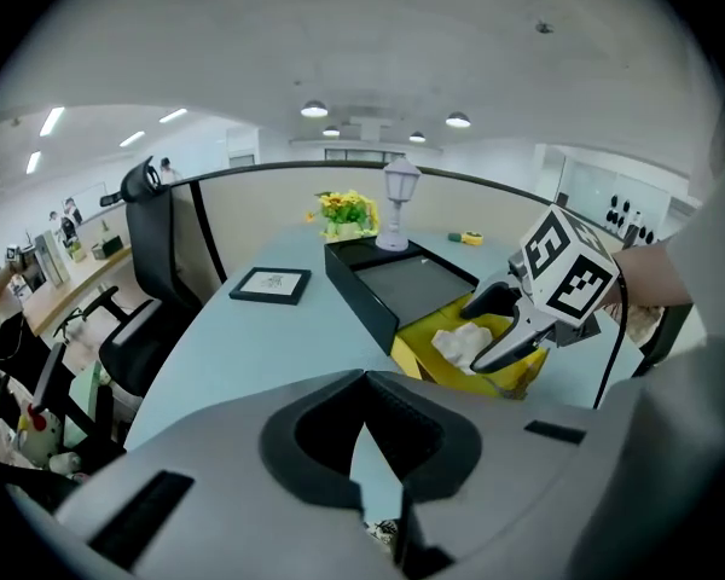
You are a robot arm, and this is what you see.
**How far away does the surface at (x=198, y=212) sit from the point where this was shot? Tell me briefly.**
Roughly 0.644 m from the viewpoint.

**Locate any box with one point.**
(x=422, y=338)

